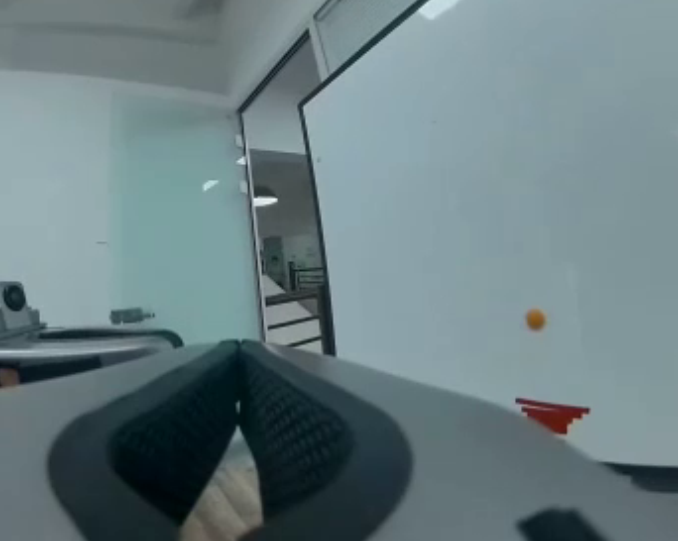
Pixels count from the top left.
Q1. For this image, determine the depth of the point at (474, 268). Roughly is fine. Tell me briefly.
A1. Roughly 587 mm from the viewpoint.

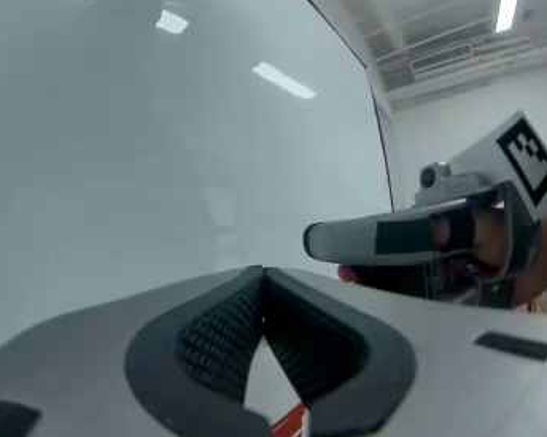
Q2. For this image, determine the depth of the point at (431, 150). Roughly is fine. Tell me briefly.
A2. Roughly 3157 mm from the viewpoint.

